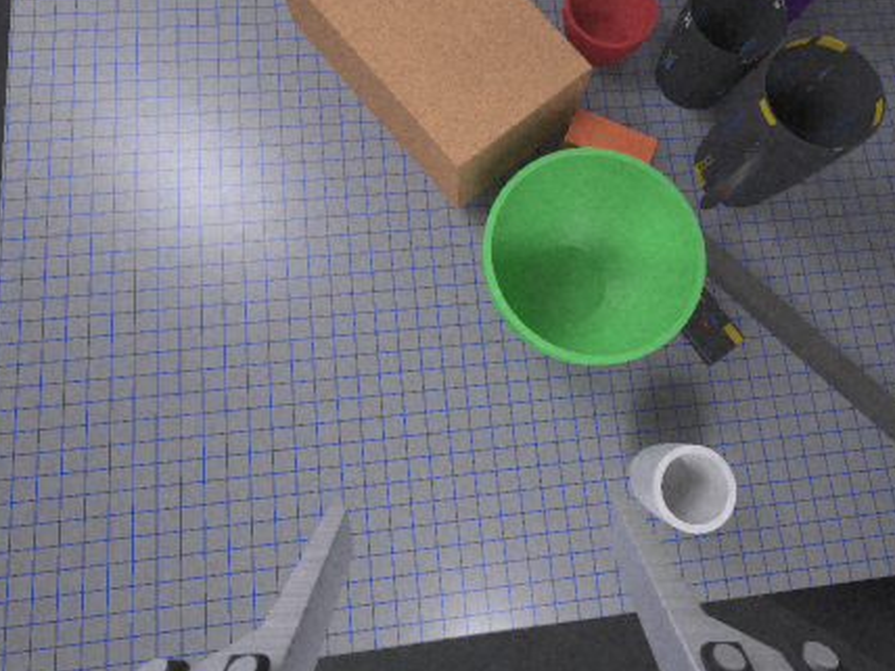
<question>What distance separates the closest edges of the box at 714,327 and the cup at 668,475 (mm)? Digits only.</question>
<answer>66</answer>
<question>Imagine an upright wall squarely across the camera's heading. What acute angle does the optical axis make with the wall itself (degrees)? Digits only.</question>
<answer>10</answer>
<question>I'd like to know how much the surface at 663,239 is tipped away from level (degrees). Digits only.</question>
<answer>73</answer>
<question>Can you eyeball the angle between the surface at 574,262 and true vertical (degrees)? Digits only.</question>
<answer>90</answer>
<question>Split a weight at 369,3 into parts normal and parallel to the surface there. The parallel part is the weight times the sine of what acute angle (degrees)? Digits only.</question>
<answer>0</answer>
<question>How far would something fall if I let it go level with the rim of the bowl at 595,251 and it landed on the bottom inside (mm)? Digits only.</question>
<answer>69</answer>
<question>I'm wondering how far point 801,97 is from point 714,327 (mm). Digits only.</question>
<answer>177</answer>
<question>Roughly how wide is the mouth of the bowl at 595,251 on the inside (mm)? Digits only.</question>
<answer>127</answer>
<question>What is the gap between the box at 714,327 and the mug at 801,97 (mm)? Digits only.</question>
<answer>49</answer>
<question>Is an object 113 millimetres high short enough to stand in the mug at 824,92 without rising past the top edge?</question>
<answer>no</answer>
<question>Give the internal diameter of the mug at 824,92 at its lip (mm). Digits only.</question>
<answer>76</answer>
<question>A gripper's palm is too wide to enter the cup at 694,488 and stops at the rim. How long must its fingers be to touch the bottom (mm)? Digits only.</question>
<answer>39</answer>
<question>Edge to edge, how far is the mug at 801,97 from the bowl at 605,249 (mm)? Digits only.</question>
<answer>35</answer>
